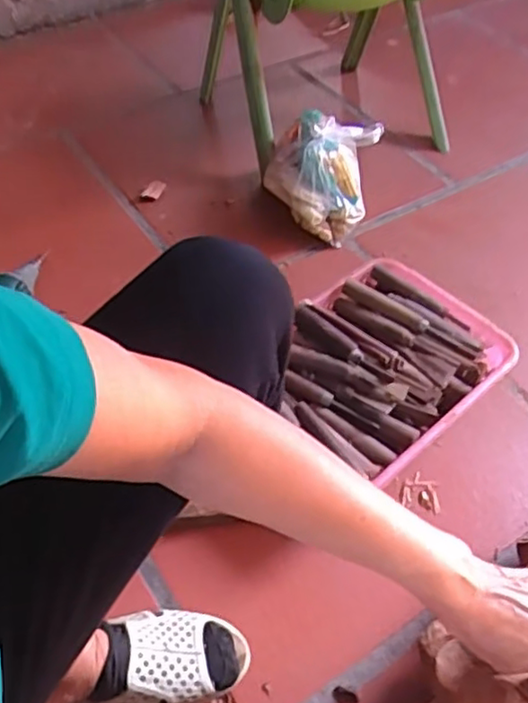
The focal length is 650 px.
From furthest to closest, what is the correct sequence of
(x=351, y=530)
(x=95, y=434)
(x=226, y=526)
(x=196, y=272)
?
(x=226, y=526), (x=196, y=272), (x=351, y=530), (x=95, y=434)

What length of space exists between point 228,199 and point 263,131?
12.4 centimetres

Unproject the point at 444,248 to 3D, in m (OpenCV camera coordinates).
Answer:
(0.290, -0.166, 1.045)

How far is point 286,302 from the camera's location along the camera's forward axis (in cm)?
42.8

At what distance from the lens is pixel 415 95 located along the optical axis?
1.399 m

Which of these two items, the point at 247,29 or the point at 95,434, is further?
the point at 247,29

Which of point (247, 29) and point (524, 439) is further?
point (247, 29)

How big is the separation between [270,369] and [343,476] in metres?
0.085

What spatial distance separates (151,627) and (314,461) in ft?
1.042

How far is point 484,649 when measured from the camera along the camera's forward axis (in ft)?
1.416

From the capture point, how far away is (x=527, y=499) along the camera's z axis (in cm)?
74.8

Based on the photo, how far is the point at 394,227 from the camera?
3.520ft

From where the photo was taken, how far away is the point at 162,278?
0.450 metres

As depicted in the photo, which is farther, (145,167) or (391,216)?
(145,167)

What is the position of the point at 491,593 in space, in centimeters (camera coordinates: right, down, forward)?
(15.2, 16.1, 43.1)

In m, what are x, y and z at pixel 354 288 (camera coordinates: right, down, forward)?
(0.118, -0.082, 0.845)

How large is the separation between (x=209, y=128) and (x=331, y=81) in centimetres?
29.7

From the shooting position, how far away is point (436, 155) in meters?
1.197

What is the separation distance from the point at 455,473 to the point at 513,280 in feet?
1.244

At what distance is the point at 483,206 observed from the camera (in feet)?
3.667

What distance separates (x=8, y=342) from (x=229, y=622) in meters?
0.501

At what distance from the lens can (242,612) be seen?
0.657 meters

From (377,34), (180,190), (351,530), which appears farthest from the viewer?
(377,34)
